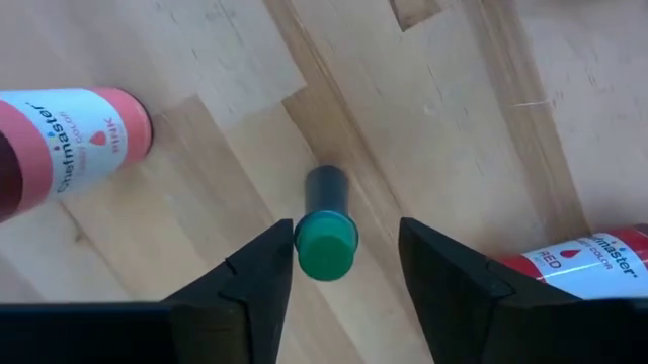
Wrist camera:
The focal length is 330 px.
> Moving the green cap at 327,231 only sideways to close the gap with the pink bottle at 75,130, does it go right or left?
left
> If the camera image is displayed rotated a half-turn, which side, right or left, would the green cap at 327,231 be on relative to the pink bottle at 75,130?
left
